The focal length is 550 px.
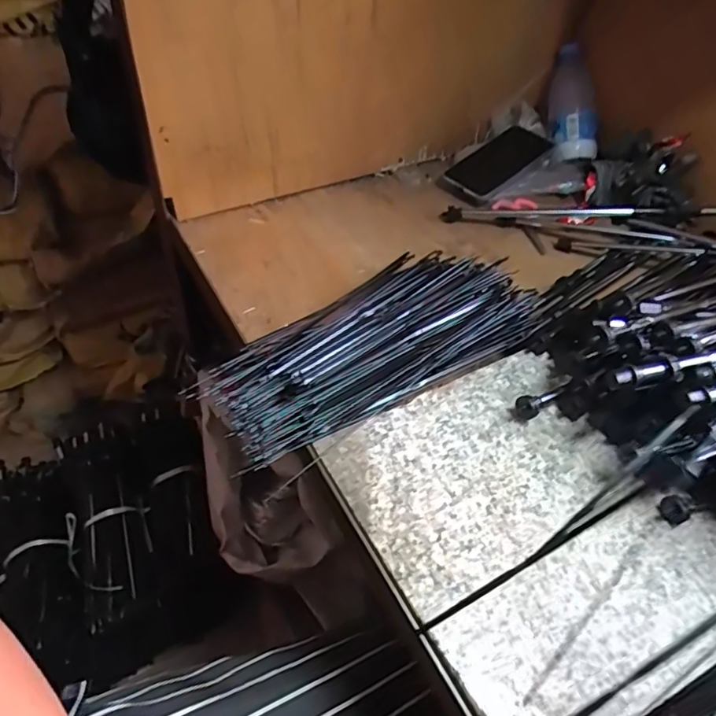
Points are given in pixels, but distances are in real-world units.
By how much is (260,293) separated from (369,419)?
0.695ft

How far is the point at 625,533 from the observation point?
0.394m

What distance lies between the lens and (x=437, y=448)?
0.433m

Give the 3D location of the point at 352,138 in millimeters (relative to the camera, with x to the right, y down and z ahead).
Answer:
(-7, -293, 729)

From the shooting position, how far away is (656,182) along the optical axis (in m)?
0.672

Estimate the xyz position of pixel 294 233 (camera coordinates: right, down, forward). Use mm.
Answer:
(-76, -150, 657)

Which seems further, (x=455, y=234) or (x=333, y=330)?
(x=455, y=234)

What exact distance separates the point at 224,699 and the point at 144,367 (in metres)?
1.017

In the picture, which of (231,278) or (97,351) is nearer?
(231,278)

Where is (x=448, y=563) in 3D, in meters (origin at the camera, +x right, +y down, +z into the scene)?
(0.061, 0.139, 0.371)

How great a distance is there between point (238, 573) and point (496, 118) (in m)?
0.775

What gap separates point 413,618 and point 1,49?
1.049 metres

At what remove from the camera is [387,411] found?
1.482 feet

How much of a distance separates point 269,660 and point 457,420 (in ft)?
0.853

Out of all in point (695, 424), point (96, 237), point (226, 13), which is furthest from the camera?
point (96, 237)

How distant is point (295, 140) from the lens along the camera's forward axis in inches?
27.54

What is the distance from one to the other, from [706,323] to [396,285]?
271 millimetres

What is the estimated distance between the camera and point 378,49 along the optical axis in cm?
63.9

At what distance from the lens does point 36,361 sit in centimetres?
127.3

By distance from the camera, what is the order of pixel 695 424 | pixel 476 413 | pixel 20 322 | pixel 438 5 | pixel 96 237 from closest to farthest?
1. pixel 695 424
2. pixel 476 413
3. pixel 438 5
4. pixel 96 237
5. pixel 20 322

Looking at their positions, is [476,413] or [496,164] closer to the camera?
[476,413]

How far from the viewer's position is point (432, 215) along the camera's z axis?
69.3cm

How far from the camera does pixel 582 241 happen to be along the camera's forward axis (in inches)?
25.80
